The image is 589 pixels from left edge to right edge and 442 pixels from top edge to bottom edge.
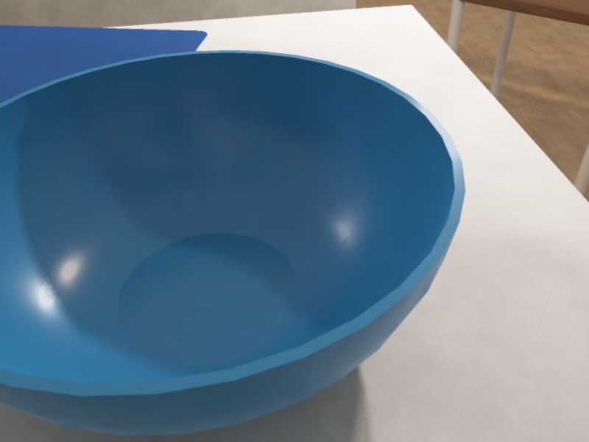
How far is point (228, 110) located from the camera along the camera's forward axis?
0.253 meters

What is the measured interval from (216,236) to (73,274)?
60 millimetres

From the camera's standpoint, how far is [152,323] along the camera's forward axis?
0.203 m

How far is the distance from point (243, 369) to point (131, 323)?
0.105 metres

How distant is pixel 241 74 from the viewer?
24.6 centimetres

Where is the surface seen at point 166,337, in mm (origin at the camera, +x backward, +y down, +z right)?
(-198, 42, -46)

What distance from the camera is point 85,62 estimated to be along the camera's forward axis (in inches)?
15.87

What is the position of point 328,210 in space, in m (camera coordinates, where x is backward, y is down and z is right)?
(-0.234, -0.005, 0.015)

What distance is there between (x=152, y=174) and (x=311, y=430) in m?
0.135

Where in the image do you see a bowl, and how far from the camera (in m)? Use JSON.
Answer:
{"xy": [210, 236], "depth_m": 0.241}

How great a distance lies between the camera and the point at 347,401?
180mm

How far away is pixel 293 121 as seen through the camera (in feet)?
0.809

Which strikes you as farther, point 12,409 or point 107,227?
point 107,227

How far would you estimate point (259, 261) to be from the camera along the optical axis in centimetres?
22.7

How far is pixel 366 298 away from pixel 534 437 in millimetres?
67

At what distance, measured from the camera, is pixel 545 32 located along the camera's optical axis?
2.240 metres

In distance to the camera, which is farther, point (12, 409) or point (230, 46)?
point (230, 46)

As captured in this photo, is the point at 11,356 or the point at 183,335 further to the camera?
the point at 183,335
